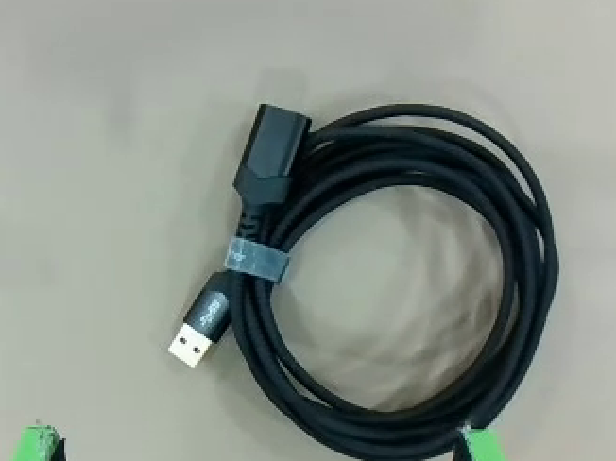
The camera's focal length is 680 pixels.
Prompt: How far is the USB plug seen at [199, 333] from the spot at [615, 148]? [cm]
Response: approx. 18.4 cm

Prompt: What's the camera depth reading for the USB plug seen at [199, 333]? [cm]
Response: approx. 23.4 cm

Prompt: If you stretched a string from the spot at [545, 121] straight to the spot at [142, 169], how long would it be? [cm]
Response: approx. 15.5 cm

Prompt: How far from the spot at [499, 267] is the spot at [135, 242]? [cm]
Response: approx. 13.9 cm

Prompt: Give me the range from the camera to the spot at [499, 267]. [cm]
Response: approx. 26.2 cm

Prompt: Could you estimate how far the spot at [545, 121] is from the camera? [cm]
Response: approx. 25.9 cm

